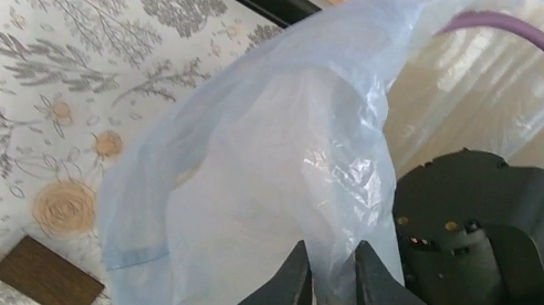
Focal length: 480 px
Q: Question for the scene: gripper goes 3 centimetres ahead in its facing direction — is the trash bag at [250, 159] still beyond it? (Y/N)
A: N.
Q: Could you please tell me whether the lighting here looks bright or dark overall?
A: Fairly bright
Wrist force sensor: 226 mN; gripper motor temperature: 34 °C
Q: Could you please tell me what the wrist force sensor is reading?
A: The wrist force sensor is reading 226 mN.
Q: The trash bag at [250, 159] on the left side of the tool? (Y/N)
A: Y.
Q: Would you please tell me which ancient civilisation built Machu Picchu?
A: The Inca
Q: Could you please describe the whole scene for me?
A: A pale, translucent plastic bag fills the middle of the view, with dark gripper fingers at the bottom edge. A light surface with a floral pattern is on the left, along with a dark brown rectangular piece in the lower corner. On the right there are a black object, a purple strip and more translucent, yellowish plastic-like material.
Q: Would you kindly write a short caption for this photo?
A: A translucent plastic bag hangs in front of a robot gripper's dark fingers, with a floral-patterned surface behind it.
